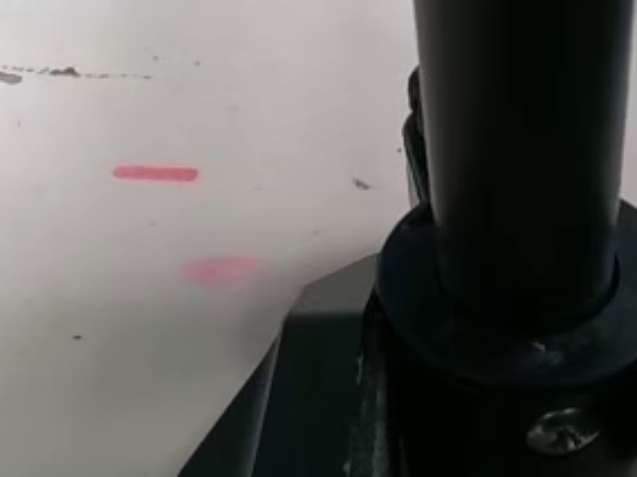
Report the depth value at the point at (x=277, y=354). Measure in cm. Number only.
7.6

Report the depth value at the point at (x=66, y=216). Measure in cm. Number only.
11.8

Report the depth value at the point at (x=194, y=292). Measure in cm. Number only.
11.1

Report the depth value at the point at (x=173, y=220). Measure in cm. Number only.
11.8

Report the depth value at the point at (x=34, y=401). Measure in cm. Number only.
10.0

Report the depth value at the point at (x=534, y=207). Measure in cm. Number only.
6.5

